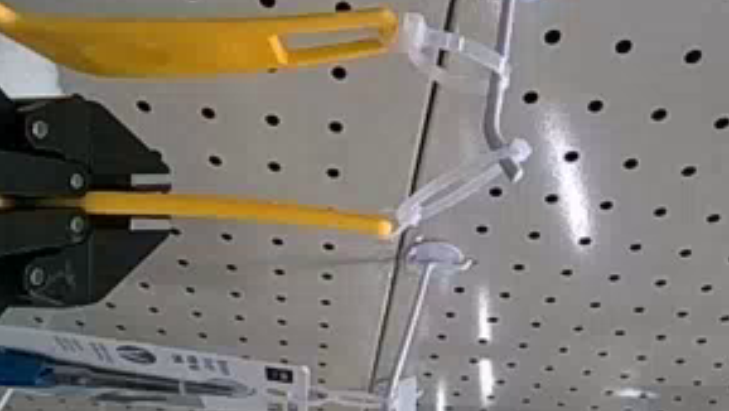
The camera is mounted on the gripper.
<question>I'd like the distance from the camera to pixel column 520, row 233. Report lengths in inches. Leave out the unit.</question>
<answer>12</answer>
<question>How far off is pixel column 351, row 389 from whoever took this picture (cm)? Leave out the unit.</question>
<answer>45</answer>
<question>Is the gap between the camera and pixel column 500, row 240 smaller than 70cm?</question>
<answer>Yes.</answer>
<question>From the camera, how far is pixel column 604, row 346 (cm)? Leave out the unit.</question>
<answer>37</answer>
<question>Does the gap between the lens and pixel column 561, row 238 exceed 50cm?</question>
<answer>No.</answer>
